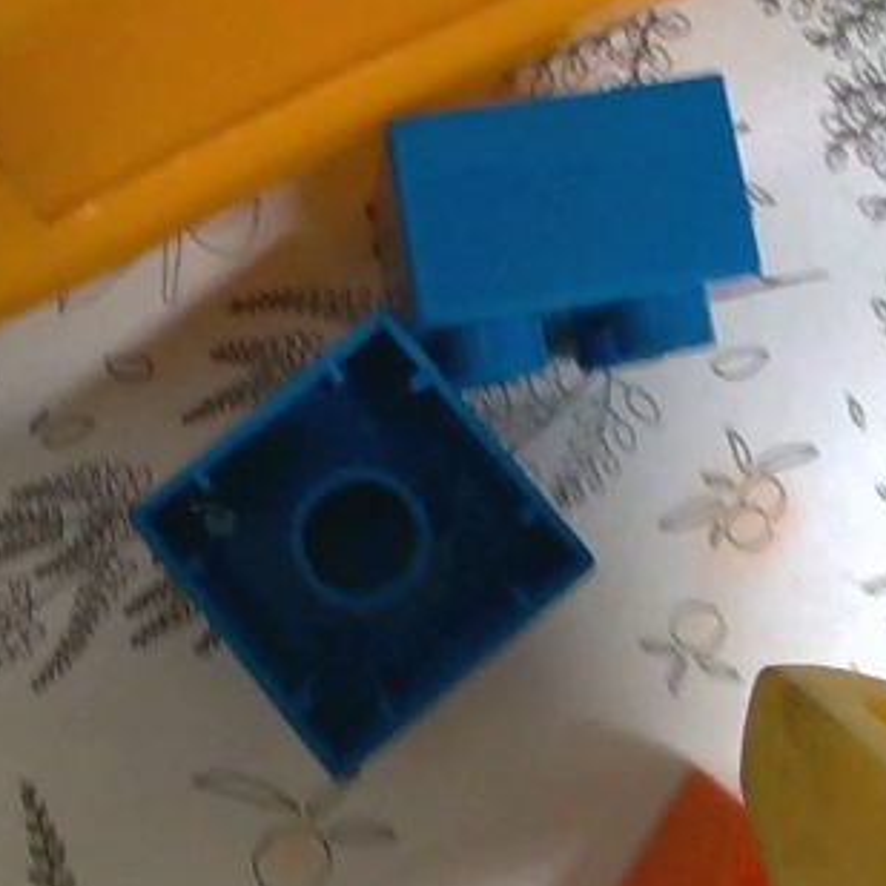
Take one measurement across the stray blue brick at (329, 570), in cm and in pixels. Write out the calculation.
Actual size ≈ 3.1 cm
Edges: (235, 649), (491, 437)
Size in the image = √((491 − 235)² + (649 − 437)²) = 332 px
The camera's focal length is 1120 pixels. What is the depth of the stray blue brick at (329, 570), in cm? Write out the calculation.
Distance = focal length × actual size / size in the image = 1120 × 3.1 / 332 = 10.5 cm
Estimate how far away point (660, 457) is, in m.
0.128
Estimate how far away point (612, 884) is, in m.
0.122
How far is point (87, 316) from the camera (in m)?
0.131
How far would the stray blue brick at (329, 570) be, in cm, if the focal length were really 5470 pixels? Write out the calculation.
Distance = focal length × actual size / size in the image = 5470 × 3.1 / 332 = 51.1 cm
